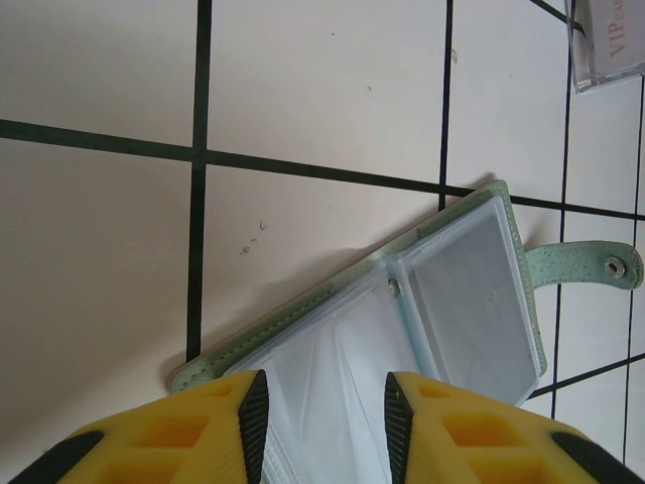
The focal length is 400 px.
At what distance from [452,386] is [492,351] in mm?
120

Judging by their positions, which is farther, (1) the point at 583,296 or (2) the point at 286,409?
(1) the point at 583,296

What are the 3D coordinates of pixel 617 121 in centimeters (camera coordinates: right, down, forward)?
(18.9, -7.8, 25.2)

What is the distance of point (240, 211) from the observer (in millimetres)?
117

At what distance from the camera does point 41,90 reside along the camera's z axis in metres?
0.090

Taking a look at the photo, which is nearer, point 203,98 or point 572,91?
point 203,98

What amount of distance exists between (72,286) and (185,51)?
0.221ft

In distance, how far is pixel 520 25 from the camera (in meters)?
0.190

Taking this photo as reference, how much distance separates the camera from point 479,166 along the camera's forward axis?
17.7 cm

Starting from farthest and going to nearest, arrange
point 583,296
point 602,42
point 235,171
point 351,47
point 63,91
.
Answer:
point 583,296
point 602,42
point 351,47
point 235,171
point 63,91

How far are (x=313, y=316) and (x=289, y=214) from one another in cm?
3.4

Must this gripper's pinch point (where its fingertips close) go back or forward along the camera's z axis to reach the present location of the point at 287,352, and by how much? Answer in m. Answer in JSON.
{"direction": "forward", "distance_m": 0.031}

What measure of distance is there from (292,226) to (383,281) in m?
0.043

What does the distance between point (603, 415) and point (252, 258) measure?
269 millimetres

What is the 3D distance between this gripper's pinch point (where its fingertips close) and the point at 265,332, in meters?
0.033

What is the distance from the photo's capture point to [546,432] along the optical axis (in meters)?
0.062

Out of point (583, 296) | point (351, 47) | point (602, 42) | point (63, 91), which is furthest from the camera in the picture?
point (583, 296)

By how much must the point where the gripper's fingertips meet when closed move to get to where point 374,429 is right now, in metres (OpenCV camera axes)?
(0.019, 0.034, 0.053)

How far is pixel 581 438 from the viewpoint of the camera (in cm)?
6.1

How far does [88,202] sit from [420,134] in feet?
0.386

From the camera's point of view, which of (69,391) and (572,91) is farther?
(572,91)

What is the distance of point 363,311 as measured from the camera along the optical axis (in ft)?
0.468

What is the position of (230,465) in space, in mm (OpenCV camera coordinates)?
(-14, 35, 63)

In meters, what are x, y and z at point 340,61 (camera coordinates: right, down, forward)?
(0.007, -0.062, 0.134)

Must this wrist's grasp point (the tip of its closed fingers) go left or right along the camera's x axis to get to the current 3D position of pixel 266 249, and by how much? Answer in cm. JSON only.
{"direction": "left", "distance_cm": 1.8}

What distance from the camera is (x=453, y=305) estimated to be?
168 millimetres

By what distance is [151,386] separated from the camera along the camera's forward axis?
10.5cm
